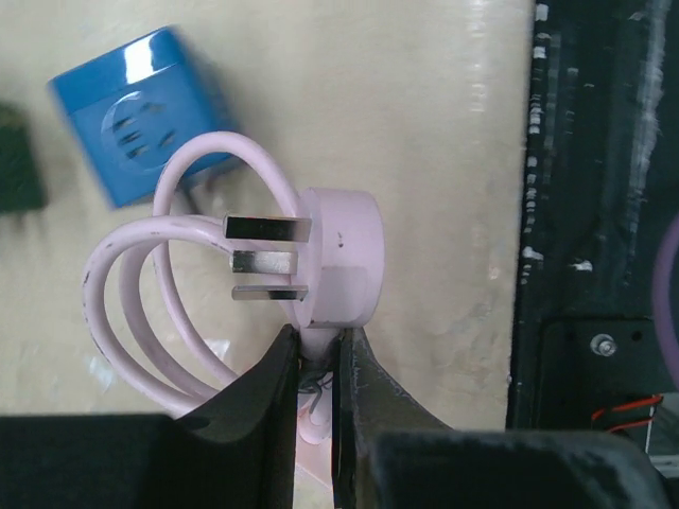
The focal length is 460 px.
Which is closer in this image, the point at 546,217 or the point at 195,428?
the point at 195,428

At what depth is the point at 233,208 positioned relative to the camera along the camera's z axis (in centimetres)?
25.8

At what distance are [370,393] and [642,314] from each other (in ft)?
0.817

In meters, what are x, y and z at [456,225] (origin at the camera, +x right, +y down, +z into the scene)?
(0.068, -0.017, 0.261)

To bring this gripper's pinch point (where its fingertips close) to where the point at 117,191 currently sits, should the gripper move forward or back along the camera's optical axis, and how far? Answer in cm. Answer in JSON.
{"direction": "forward", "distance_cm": 5.0}

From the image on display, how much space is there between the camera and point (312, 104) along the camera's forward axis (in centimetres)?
24.9

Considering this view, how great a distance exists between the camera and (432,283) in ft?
0.876

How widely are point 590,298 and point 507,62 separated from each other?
144 millimetres

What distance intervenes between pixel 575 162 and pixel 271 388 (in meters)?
0.232

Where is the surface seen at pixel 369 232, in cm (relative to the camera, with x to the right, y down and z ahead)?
(0.9, -0.6, 12.8)

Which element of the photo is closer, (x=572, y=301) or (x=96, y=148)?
(x=96, y=148)

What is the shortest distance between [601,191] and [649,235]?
0.039 m

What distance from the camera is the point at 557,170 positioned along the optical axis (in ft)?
0.830

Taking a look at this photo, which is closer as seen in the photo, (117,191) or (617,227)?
(117,191)

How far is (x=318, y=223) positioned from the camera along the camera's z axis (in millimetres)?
127

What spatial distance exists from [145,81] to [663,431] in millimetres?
347

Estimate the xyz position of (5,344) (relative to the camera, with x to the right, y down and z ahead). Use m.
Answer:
(-0.196, 0.053, 0.271)

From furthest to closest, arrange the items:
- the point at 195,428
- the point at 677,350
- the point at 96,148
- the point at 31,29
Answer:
the point at 677,350, the point at 31,29, the point at 96,148, the point at 195,428

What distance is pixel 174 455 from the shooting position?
0.039 meters

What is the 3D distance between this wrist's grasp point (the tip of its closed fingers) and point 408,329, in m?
0.133

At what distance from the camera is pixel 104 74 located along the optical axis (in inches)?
7.45

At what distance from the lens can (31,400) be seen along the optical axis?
0.277 m

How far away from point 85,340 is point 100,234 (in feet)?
0.212

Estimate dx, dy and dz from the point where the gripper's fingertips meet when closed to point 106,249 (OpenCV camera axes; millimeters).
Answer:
(-76, -27, 10)

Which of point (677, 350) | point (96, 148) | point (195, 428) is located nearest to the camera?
point (195, 428)

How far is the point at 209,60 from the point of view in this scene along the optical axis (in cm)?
24.4

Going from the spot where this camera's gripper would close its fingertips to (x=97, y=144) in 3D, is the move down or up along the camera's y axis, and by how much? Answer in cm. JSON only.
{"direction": "up", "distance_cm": 7.2}
